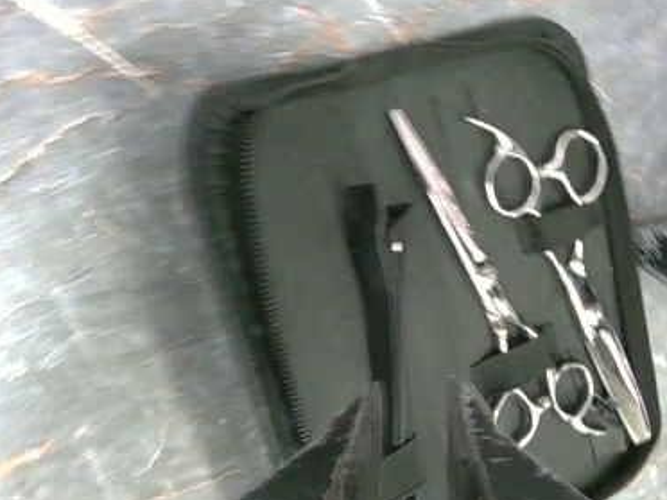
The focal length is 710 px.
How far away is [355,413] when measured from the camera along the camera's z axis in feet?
0.411

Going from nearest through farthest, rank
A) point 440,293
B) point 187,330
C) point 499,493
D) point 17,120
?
point 499,493 < point 17,120 < point 187,330 < point 440,293

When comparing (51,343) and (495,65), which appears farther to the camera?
(495,65)

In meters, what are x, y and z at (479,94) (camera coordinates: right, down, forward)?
(0.057, -0.060, 0.271)

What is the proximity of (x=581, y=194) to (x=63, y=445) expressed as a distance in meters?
0.219

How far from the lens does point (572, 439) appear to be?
30.2 cm

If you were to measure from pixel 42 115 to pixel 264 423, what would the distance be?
0.397 feet

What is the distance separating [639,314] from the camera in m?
0.306

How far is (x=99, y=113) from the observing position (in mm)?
226

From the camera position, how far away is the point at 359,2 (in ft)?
0.828

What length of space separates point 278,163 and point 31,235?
0.079 meters

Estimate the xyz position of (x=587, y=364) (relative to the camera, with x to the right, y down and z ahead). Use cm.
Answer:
(11.4, 5.1, 30.1)

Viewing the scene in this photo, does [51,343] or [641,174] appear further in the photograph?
[641,174]

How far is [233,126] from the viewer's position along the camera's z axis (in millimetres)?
240

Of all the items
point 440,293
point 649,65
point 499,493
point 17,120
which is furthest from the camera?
point 649,65

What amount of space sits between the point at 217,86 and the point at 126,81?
0.090 feet

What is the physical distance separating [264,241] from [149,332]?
0.048 metres

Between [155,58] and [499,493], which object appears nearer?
[499,493]

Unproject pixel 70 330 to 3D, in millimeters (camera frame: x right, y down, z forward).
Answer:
(-81, 25, 227)

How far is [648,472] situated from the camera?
321 millimetres

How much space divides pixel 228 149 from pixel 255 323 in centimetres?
5.9

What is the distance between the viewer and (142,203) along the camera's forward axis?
232 millimetres

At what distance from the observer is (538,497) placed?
85mm
